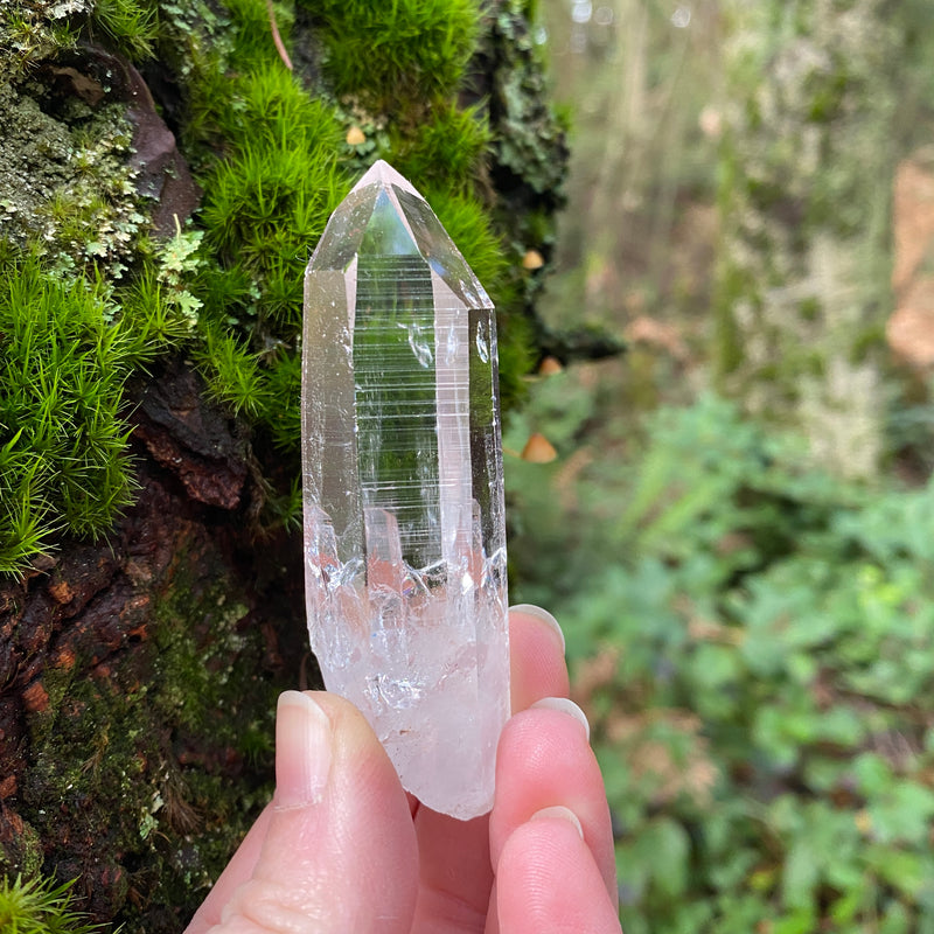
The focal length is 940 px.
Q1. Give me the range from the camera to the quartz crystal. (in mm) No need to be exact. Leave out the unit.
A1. 124

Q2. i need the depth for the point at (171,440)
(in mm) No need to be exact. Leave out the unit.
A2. 115

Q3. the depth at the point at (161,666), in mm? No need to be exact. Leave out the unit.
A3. 117

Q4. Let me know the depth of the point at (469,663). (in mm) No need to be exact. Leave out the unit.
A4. 125

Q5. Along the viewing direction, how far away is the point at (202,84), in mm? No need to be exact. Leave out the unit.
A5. 124

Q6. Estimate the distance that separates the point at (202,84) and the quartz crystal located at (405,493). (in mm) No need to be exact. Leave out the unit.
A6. 60

